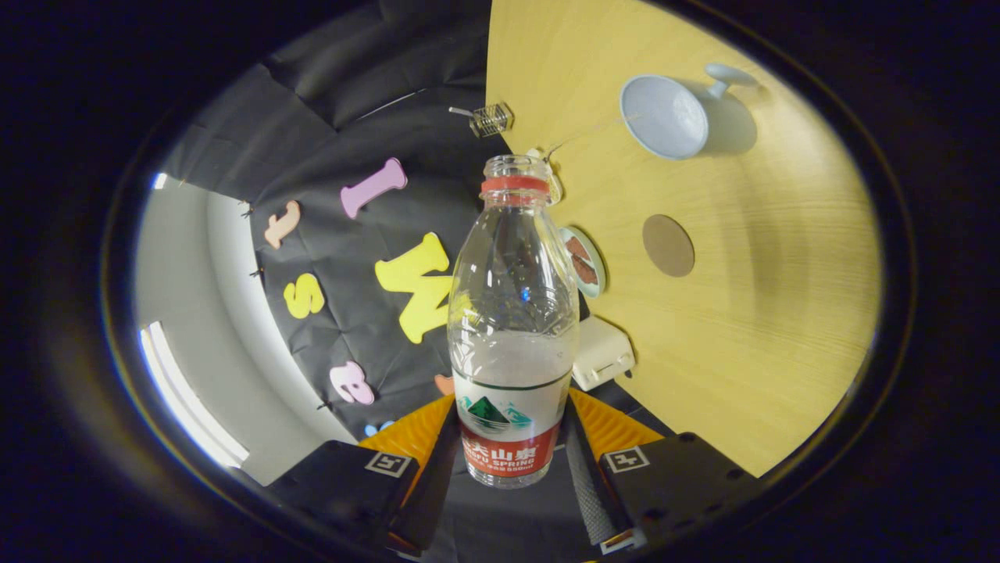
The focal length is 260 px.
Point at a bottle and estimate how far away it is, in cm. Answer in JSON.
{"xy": [516, 302], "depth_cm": 9.4}
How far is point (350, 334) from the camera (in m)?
0.904
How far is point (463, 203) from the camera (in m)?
0.812
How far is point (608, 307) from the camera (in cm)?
61.8
